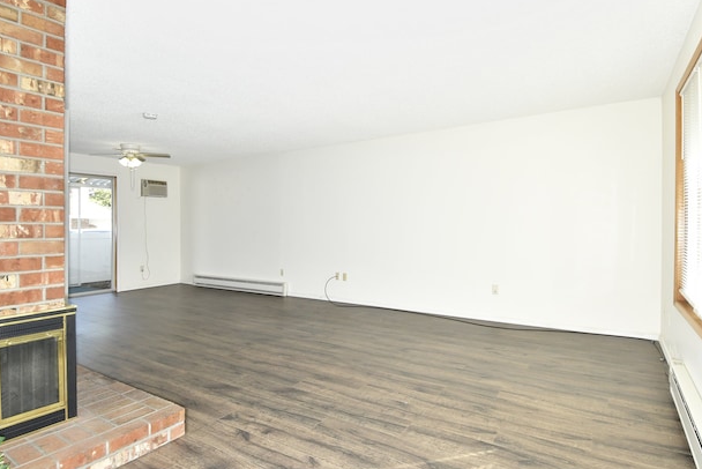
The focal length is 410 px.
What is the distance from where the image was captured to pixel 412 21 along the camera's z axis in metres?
2.46

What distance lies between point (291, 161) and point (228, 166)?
1.56 metres

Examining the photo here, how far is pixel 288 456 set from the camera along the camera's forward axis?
2.12m

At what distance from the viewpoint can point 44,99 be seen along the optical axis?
207 centimetres

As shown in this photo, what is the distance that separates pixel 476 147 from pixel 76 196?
6486 mm

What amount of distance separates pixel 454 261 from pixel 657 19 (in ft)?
10.8

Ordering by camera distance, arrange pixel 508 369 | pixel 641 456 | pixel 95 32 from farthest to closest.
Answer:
1. pixel 508 369
2. pixel 95 32
3. pixel 641 456

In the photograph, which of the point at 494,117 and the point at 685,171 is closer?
the point at 685,171

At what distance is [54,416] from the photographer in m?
2.13

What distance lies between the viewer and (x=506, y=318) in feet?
16.1

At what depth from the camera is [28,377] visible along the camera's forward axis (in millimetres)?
2057

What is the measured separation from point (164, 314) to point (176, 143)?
244 centimetres

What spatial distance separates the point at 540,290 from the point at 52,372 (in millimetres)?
4497

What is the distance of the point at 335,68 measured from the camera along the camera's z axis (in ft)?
10.5

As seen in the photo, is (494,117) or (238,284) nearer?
(494,117)

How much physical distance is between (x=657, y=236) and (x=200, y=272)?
726 cm

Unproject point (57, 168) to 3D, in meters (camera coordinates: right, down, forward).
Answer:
(-1.51, -0.34, 2.13)

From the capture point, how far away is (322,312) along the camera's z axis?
5.61 meters

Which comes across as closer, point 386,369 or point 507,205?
point 386,369

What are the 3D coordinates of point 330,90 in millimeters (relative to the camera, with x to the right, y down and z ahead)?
(-182, -1300, 3718)

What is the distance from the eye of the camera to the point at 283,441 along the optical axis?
7.43 feet

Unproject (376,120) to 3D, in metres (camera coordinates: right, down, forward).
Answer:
(0.30, -1.33, 4.80)

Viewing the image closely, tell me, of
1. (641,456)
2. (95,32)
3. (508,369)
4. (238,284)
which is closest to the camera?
(641,456)
